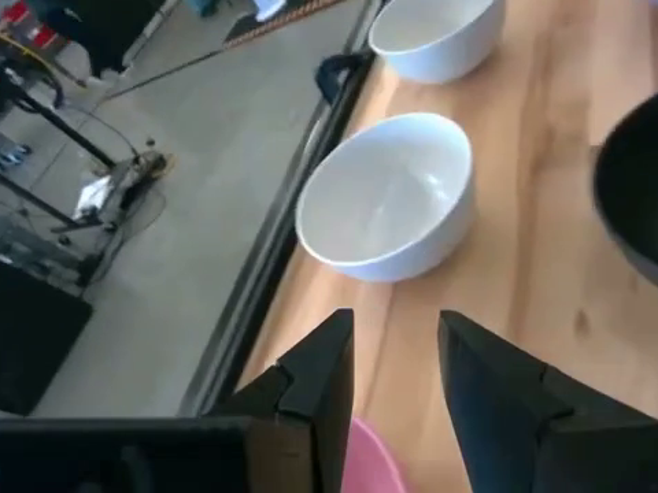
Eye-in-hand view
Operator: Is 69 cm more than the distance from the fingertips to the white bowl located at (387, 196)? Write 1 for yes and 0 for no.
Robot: 1
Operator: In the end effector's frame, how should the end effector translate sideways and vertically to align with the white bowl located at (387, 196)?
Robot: 1.9 cm right, 4.2 cm down
